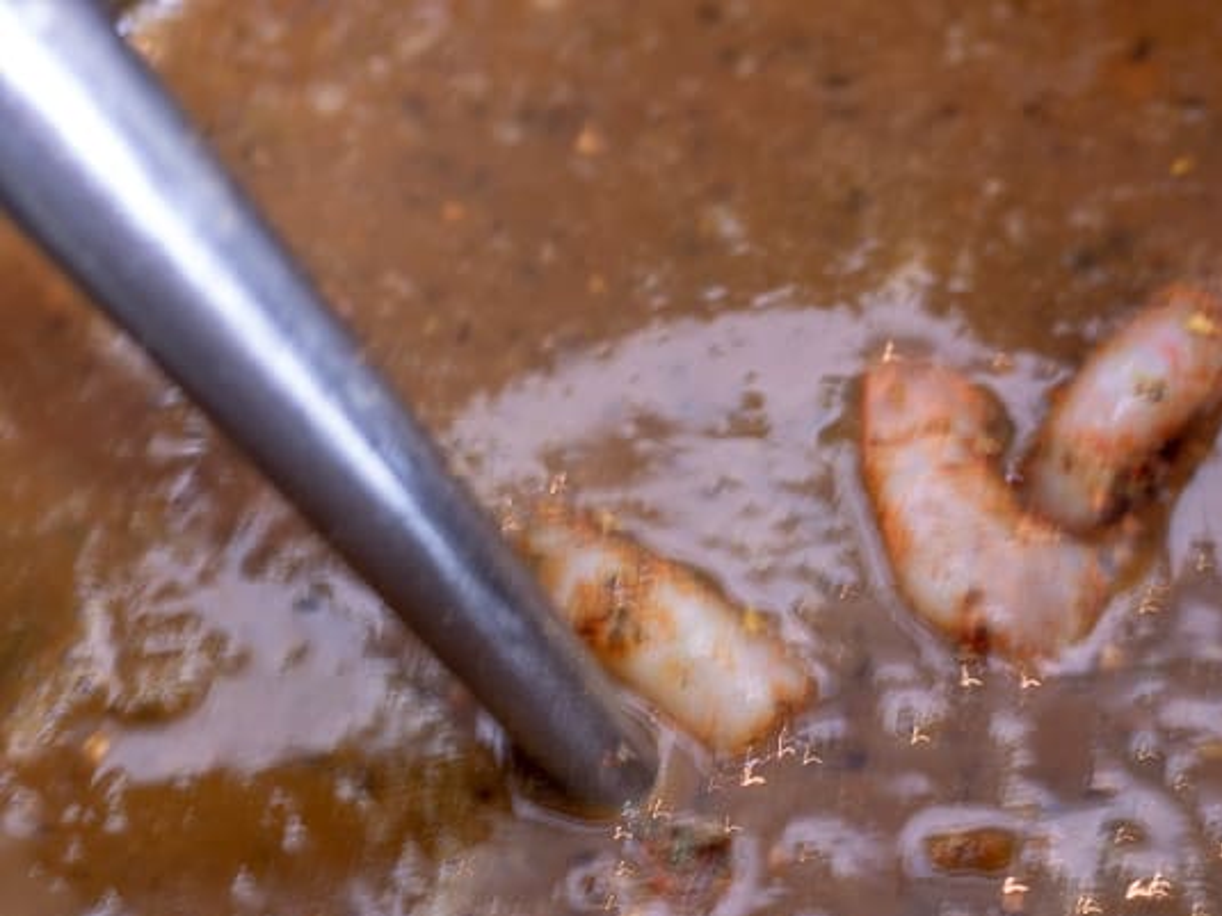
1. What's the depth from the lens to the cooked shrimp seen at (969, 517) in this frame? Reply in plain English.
The camera is 22.7 cm from the cooked shrimp seen at (969, 517).
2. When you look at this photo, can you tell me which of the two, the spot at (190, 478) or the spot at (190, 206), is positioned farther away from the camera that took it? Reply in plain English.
It's the spot at (190, 478).
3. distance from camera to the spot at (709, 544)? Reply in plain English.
Maybe 24.1 cm.
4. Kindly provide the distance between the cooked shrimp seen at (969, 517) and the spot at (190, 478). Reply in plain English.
8.4 cm or so.
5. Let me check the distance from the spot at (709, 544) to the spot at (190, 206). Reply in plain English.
Roughly 9.3 cm.
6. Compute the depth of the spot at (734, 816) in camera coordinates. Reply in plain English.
Maybe 22.7 cm.
